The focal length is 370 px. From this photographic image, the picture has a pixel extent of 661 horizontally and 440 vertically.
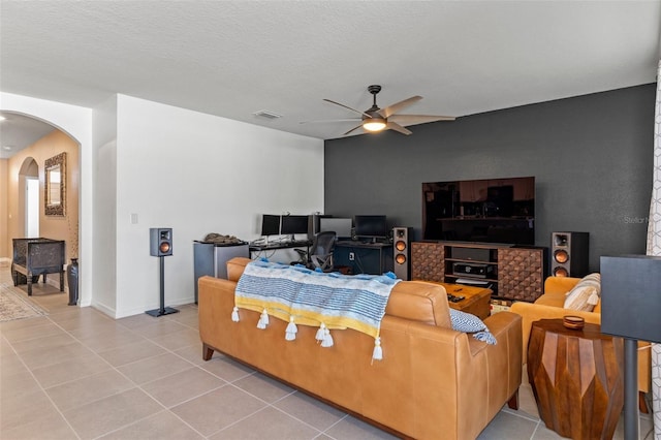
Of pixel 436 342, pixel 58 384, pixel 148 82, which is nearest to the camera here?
pixel 436 342

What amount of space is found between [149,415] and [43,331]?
8.44ft

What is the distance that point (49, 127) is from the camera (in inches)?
247

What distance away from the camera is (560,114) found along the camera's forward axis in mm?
4754

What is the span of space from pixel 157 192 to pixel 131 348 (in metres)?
2.11

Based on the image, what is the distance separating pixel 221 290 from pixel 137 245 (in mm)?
2358

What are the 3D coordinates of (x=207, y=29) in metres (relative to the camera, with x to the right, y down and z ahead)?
(-0.96, -1.49, 2.86)

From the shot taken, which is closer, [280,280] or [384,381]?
[384,381]

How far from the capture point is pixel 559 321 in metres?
2.32

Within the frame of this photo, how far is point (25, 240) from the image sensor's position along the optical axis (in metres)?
6.25

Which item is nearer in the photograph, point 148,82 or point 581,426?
point 581,426

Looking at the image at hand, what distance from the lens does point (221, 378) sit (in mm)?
2840

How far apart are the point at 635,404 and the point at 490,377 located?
597 mm

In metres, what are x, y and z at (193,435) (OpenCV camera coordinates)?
(-0.79, 1.24, 2.12)

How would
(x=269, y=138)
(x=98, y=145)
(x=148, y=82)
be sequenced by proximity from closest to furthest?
1. (x=148, y=82)
2. (x=98, y=145)
3. (x=269, y=138)

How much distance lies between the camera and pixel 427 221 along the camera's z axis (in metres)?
5.84

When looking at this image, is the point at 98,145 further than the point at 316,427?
Yes

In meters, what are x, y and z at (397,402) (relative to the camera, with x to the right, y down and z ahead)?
(0.34, 0.93, 1.88)

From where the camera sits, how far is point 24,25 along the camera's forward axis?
2.78 m

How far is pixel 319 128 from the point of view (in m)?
6.32

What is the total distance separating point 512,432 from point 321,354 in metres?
1.21

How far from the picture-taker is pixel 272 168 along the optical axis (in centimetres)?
636

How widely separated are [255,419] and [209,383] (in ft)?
2.15
